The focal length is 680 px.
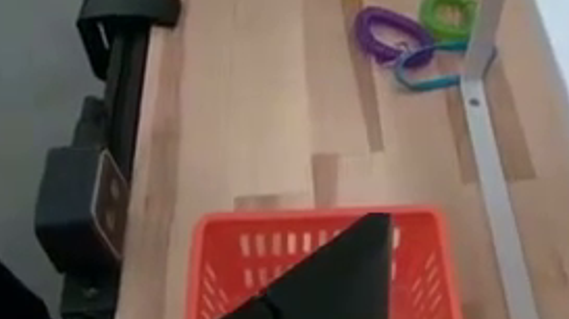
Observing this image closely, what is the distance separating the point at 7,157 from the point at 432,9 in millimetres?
1231

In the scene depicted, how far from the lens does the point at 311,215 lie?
317 mm

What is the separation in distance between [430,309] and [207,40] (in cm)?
24.2

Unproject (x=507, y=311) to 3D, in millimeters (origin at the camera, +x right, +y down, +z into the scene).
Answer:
(116, 80, 343)

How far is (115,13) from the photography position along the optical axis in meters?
0.468

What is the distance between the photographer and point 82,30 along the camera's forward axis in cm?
47.8

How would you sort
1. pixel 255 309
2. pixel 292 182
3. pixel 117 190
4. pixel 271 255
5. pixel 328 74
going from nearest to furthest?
pixel 255 309 < pixel 271 255 < pixel 117 190 < pixel 292 182 < pixel 328 74

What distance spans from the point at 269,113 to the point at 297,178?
0.051 meters

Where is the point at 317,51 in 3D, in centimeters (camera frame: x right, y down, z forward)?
(2.3, -7.2, 45.7)

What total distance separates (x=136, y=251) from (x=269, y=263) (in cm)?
7.7

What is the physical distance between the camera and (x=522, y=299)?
1.131ft

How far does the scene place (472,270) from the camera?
358mm

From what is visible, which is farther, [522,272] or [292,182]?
[292,182]

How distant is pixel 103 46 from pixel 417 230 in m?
0.272

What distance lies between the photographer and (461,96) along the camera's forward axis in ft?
1.410

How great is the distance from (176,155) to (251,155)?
0.042 m

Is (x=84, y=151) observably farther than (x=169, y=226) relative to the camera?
No

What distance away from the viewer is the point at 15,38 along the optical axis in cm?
171.3

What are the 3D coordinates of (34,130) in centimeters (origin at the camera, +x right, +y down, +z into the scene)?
(-50.6, -6.4, 155.3)

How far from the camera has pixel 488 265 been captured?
359 mm

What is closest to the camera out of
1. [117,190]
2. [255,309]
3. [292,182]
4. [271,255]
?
[255,309]

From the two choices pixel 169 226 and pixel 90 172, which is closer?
pixel 90 172

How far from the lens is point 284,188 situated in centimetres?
39.4
